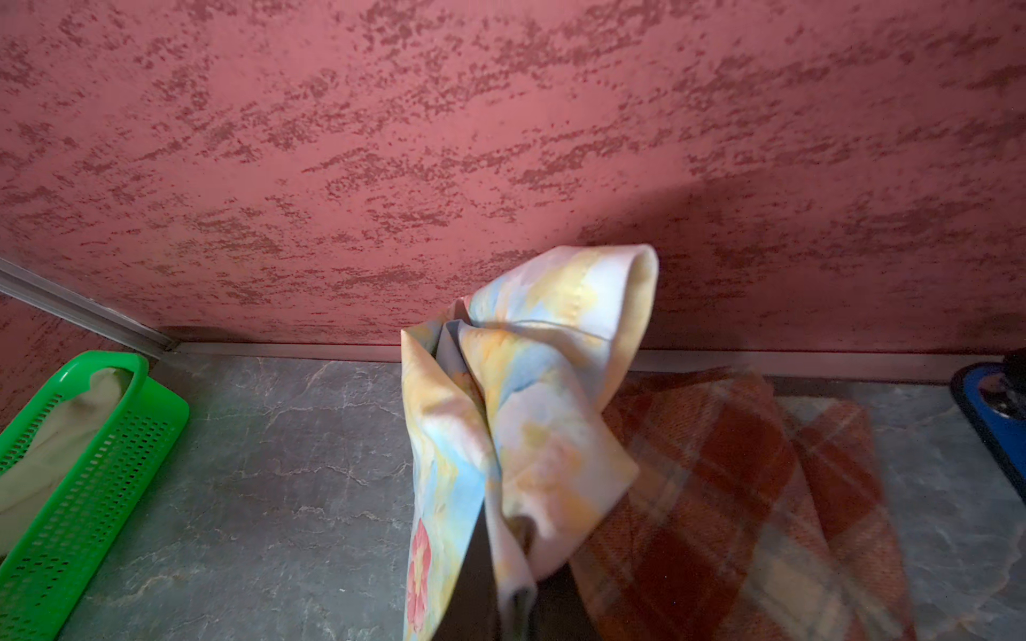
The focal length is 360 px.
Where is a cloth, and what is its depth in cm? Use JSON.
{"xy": [536, 319], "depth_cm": 12.2}
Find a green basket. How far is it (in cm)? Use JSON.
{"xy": [105, 503], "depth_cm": 44.6}
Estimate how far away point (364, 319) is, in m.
0.431
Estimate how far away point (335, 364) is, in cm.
48.5
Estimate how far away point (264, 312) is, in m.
0.482
